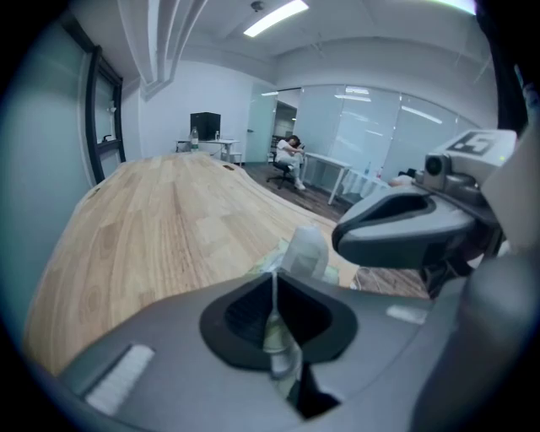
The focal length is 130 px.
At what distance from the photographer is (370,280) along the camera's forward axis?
1.019 meters

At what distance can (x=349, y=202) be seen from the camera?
250.1 cm

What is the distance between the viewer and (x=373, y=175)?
1893 millimetres

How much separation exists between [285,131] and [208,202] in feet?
14.631

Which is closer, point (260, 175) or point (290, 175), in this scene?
point (290, 175)

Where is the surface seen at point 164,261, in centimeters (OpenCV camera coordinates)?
(-17.4, 8.3, 16.4)

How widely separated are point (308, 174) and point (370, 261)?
134.48 inches

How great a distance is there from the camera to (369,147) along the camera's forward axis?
202.4cm

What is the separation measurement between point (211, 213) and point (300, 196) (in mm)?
2355

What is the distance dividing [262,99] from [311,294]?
4.623 meters

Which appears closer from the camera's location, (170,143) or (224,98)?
(170,143)

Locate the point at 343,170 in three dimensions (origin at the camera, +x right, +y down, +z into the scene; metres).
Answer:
(1.264, -0.723, 1.987)

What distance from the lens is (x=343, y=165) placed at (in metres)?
1.955

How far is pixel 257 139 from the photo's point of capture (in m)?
3.700

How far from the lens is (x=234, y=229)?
0.263 metres

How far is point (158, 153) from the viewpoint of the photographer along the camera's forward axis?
83.08 inches

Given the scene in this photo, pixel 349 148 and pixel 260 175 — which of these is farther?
pixel 260 175
